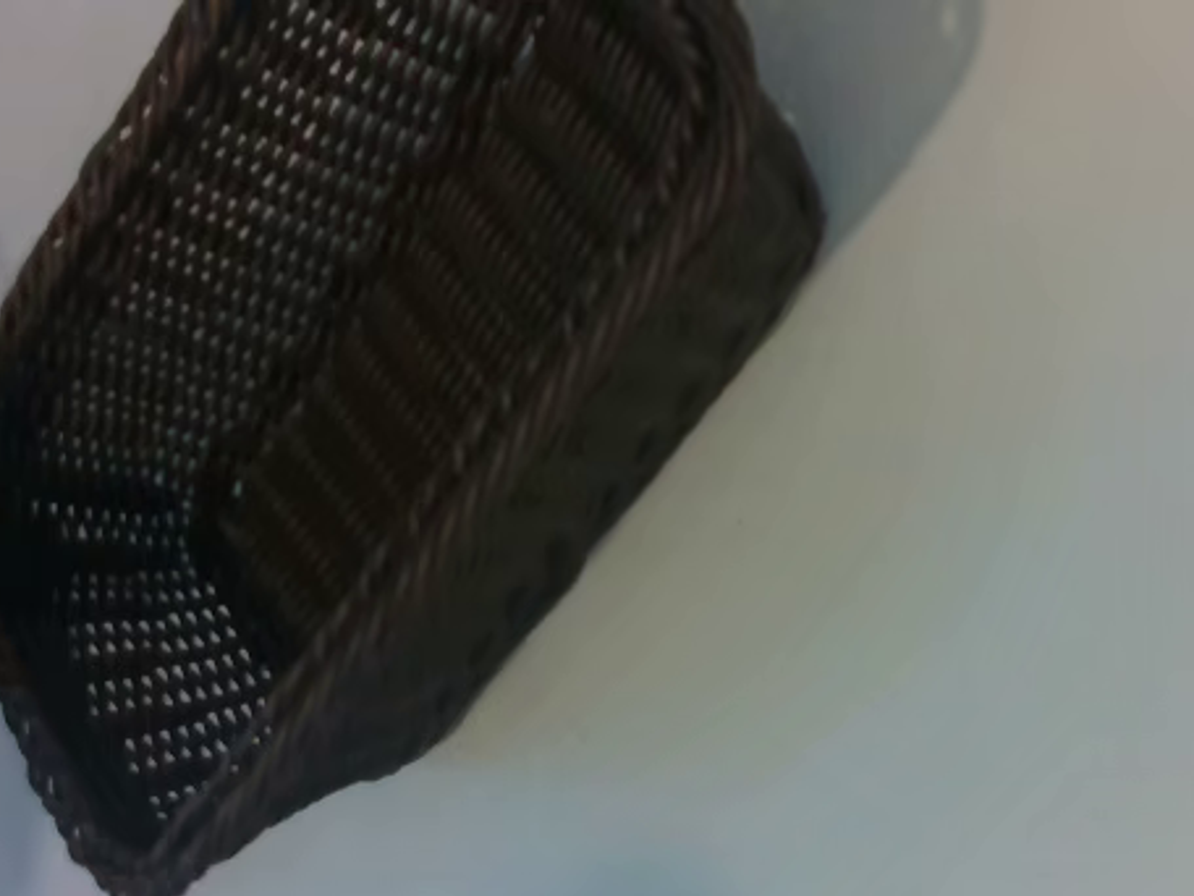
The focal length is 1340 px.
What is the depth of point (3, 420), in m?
0.445
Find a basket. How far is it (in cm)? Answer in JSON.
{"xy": [365, 423], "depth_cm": 47.0}
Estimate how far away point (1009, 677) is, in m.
0.351
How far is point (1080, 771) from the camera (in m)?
0.336
